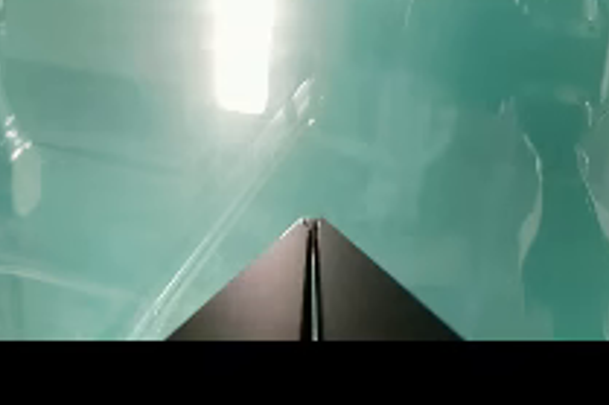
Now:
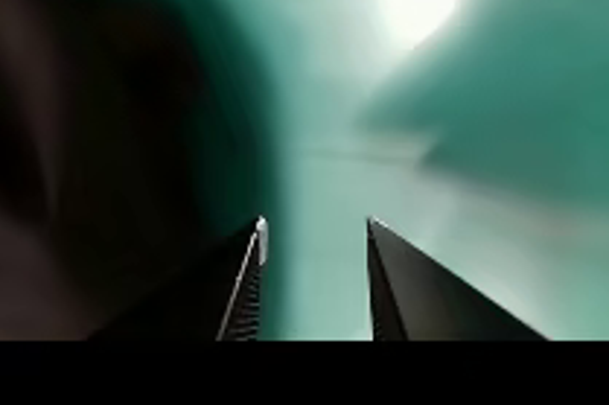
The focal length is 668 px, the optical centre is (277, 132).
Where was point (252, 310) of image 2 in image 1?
on the gripper
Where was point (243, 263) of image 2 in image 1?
on the gripper
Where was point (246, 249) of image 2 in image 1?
on the gripper
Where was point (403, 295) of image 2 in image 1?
on the gripper
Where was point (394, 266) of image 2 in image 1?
on the gripper
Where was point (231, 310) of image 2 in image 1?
on the gripper
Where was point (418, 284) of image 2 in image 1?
on the gripper
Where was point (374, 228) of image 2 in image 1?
on the gripper
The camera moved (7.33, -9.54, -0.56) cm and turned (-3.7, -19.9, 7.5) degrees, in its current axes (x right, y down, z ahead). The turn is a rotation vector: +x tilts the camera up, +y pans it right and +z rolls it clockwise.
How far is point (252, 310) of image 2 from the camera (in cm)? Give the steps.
Match in image 1: it moves with the camera, so can't triangulate
Estimated depth ~ 14.9 cm
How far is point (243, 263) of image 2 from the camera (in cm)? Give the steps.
Match in image 1: it moves with the camera, so can't triangulate
Estimated depth ~ 13.8 cm
